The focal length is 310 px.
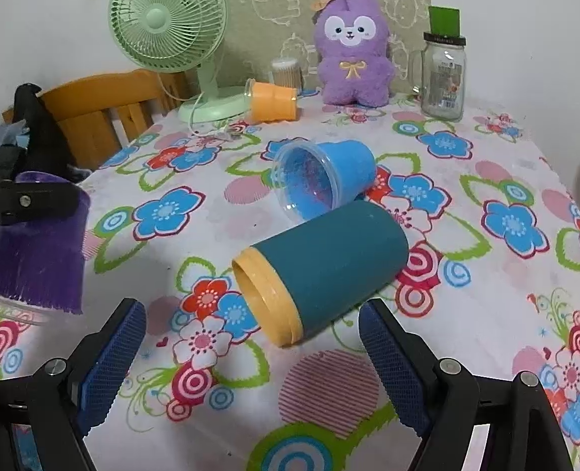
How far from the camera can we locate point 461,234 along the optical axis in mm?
247

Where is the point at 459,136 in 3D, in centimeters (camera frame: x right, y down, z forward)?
(25.5, -14.1, 39.1)

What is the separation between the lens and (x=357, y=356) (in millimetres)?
181

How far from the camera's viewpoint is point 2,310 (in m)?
0.214

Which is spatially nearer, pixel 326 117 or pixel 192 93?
pixel 326 117

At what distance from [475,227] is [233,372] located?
0.782 feet

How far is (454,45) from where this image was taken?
0.353 metres

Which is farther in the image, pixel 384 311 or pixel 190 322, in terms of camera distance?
pixel 190 322

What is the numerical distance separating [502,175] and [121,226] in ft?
1.487

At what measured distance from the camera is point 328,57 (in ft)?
1.559

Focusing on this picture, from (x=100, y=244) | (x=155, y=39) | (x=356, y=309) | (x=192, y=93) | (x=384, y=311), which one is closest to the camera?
(x=384, y=311)

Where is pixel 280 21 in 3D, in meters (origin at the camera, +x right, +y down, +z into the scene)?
(-0.005, -0.427, 0.514)

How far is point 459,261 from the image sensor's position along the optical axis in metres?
0.227

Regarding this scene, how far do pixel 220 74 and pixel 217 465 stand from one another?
2.319ft

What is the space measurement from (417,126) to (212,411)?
17.67 inches

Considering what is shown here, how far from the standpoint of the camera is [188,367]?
183mm

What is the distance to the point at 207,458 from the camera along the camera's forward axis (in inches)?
5.37

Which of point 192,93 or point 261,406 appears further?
point 192,93

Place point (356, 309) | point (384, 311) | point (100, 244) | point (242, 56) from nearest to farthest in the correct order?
point (384, 311) < point (356, 309) < point (100, 244) < point (242, 56)

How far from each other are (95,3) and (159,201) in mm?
685

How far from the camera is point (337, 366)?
0.178 m

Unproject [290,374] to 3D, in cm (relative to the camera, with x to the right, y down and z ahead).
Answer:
(0.2, 8.5, 17.6)

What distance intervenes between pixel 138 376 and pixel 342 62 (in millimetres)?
516
